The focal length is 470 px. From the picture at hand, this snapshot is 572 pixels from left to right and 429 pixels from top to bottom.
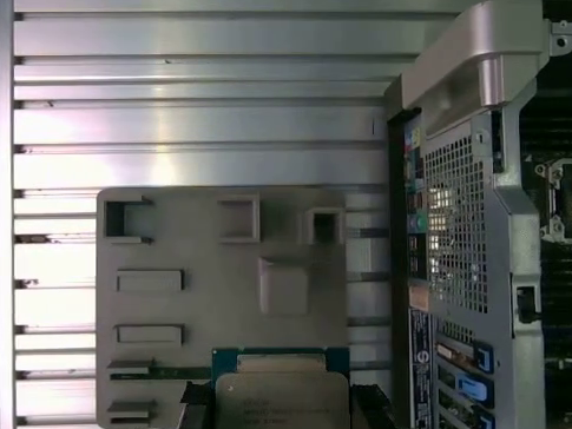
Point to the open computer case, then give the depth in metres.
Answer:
(467, 231), 0.308 metres

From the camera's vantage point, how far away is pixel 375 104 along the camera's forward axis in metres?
0.431

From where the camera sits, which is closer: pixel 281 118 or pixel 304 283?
pixel 304 283

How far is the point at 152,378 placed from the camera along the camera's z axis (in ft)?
1.273

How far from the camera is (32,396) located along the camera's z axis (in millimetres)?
388

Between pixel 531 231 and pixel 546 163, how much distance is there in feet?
0.639

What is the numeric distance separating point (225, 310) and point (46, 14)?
309mm

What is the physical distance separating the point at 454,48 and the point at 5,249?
1.262ft

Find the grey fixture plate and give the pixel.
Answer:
[231,289]

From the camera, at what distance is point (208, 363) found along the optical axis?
1.306 ft

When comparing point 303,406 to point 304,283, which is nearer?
point 303,406

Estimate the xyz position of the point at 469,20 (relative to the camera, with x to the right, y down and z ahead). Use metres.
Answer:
(0.104, -0.110, 0.272)

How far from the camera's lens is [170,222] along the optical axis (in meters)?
0.401

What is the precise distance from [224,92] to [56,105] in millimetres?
151

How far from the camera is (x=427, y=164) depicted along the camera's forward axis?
368 mm

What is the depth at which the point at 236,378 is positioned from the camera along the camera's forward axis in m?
0.141

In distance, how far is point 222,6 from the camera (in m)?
0.421

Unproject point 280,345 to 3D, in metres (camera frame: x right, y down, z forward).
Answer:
(-0.005, 0.115, 0.405)

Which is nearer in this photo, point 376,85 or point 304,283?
point 304,283

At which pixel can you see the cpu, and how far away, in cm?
[280,427], 14.1 cm
